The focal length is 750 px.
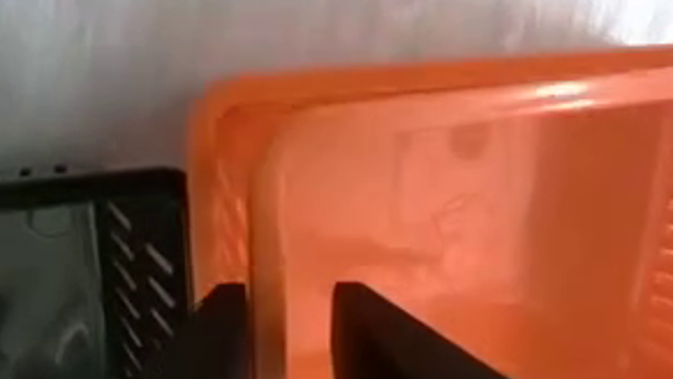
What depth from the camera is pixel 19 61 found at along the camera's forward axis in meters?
0.156

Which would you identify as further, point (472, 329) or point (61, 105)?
point (472, 329)

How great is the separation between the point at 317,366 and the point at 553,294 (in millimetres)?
76

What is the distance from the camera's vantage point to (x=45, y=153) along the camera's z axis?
163 mm

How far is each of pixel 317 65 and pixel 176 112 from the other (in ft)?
0.118

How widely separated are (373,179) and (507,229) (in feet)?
0.159

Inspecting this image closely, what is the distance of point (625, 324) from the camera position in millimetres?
227

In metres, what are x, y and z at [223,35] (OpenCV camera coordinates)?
(-0.026, -0.035, 0.172)

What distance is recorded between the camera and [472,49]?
199 mm

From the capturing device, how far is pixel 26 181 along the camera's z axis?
15.4cm

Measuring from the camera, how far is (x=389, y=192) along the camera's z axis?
0.630 ft

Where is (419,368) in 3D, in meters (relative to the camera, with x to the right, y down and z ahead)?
(0.008, 0.018, 0.078)

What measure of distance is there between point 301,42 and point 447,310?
3.34 inches

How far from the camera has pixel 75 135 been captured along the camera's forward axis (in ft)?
0.541

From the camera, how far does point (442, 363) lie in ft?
0.263

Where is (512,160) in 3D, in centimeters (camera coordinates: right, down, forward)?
(4.6, -0.8, 20.8)

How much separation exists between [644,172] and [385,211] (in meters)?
0.076

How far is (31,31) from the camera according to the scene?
15.5cm
